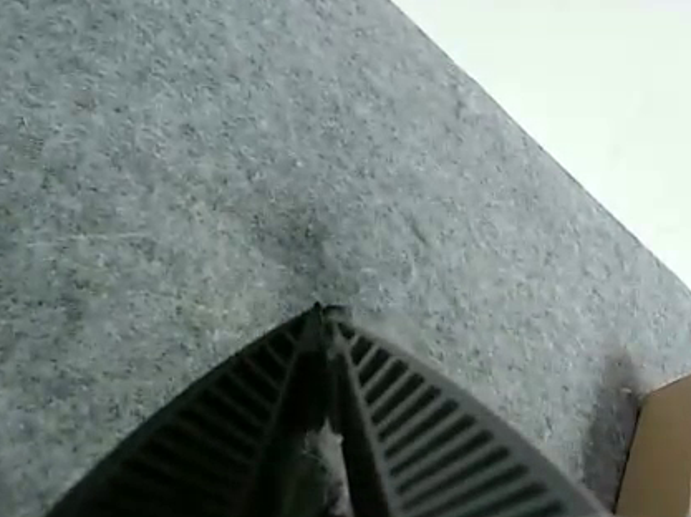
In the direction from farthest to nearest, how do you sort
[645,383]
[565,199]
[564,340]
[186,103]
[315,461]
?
[565,199] → [645,383] → [564,340] → [186,103] → [315,461]

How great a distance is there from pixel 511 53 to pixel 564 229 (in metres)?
0.110

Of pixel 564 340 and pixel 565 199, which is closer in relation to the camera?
pixel 564 340

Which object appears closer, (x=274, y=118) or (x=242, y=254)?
(x=242, y=254)

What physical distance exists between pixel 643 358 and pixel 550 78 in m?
0.176

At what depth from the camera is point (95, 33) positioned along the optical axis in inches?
10.17

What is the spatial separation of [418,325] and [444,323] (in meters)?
0.019

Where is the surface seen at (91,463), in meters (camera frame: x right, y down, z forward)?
(-0.064, 0.051, 0.192)

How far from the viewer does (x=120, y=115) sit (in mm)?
249

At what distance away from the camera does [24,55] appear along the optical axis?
0.233m

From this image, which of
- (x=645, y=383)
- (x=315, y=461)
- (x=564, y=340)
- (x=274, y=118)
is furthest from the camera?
(x=645, y=383)

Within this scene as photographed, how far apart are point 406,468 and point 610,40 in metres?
0.392

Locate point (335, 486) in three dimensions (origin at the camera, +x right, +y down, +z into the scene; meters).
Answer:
(-0.003, 0.070, 0.235)

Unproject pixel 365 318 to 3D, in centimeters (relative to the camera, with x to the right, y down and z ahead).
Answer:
(0.8, 2.3, 28.8)

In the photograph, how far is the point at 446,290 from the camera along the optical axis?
33.4 centimetres

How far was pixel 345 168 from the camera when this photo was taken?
0.324m

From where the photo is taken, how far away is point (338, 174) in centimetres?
31.8

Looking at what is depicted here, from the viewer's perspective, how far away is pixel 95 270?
216 mm

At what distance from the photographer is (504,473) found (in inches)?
3.58

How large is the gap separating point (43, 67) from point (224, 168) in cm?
6.8

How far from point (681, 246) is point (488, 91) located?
185mm

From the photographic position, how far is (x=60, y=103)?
23.4 cm
